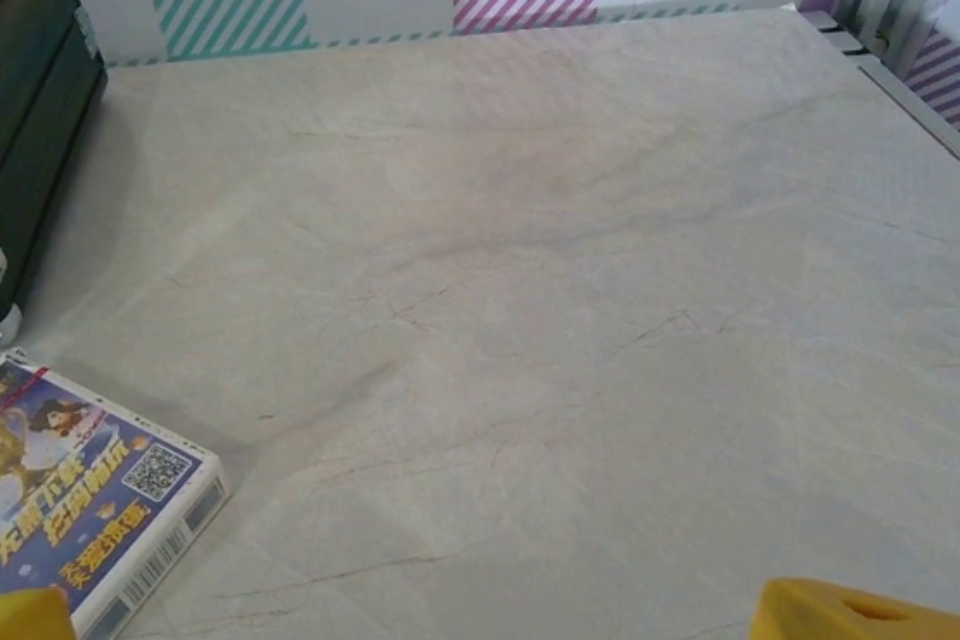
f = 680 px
Prompt: Suppose a toy car drives from the card pack straight to the photo's left side. Does it have to cross the middle of the photo?
(1) yes
(2) no
Response: 2

Prompt: Panning which way, left or right, would carry the card pack out of view before it ever reaches the centre?
(1) left
(2) right
Response: 2

